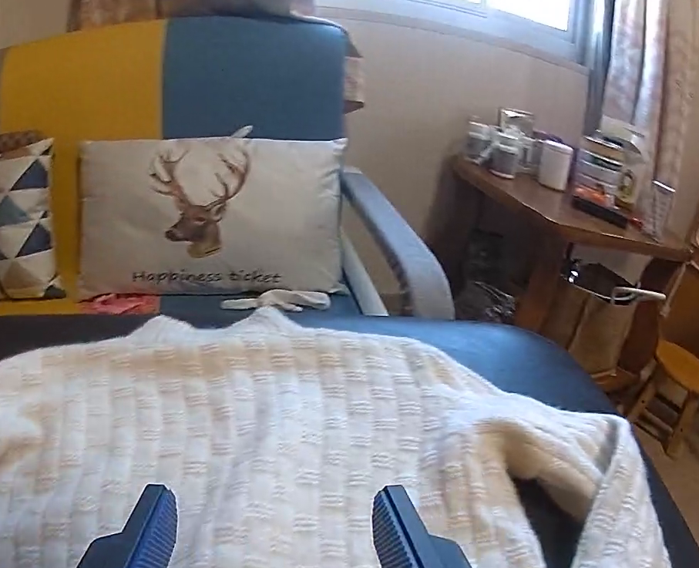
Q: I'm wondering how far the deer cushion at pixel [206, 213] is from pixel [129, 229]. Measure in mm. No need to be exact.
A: approximately 145 mm
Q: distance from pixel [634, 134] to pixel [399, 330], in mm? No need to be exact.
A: approximately 1052 mm
